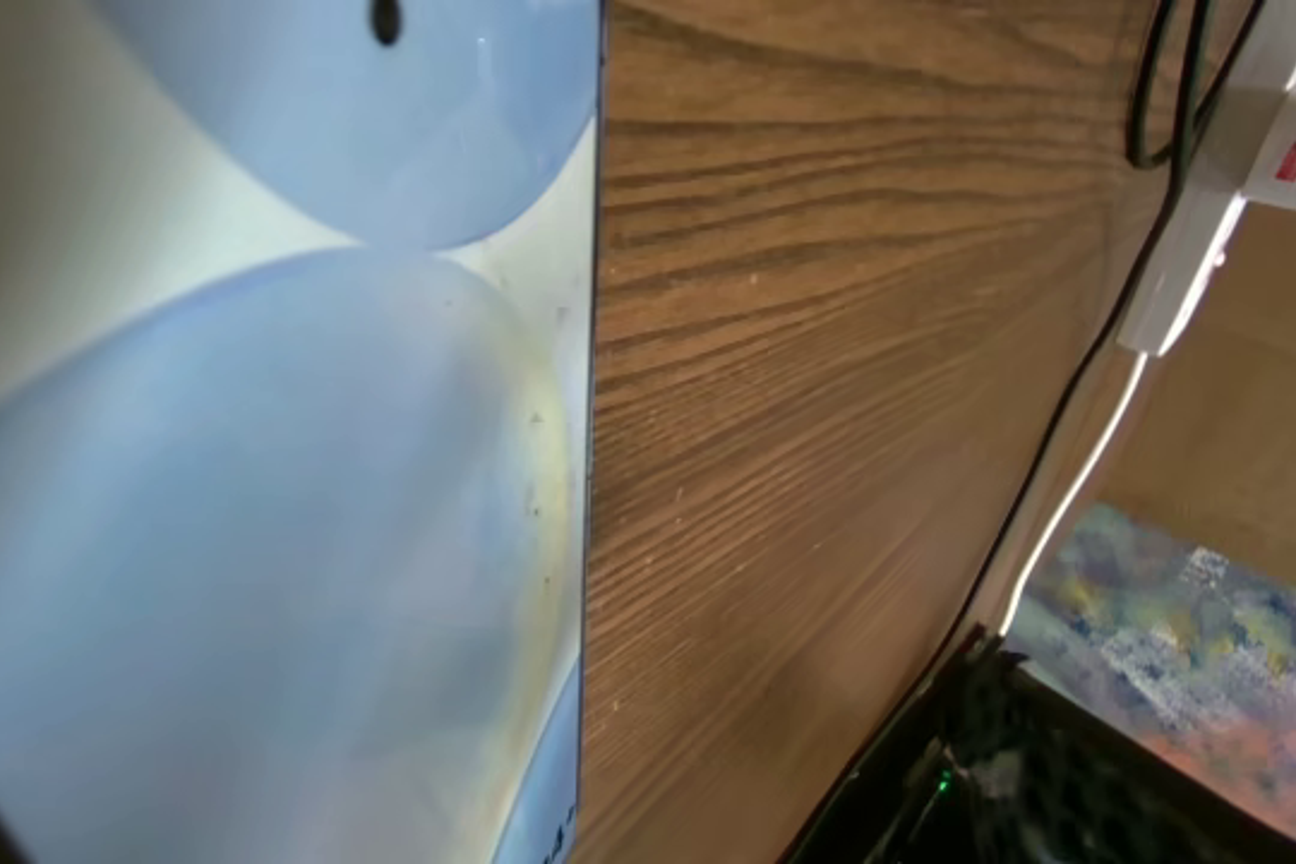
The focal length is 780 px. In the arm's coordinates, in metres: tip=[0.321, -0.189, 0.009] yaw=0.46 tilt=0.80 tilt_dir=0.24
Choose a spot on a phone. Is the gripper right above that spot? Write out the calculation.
Phone: at (222, 214)
Spot straight below the gripper: (491, 605)
Offset right in the picture ≈ -0.021 m
Offset up in the picture ≈ 0.061 m
Picture right, in the arm's axes = (cos(yaw), sin(yaw)) = (cos(0.46), sin(0.46)) = (0.896, 0.444)
Picture up, in the arm's axes = (-sin(yaw), cos(yaw)) = (-0.444, 0.896)
Move = offset right × picture right + offset up × picture up = -0.021 × (0.896, 0.444) + 0.061 × (-0.444, 0.896) = (-0.046, 0.045) m
Goal = tip + move = (0.321, -0.189) + (-0.046, 0.045) = (0.275, -0.144) m
Length of the move = √((-0.046)² + 0.045²) = 0.064 m
Lined up (within 0.02 m)? 0.064 ≥ 0.02, so no
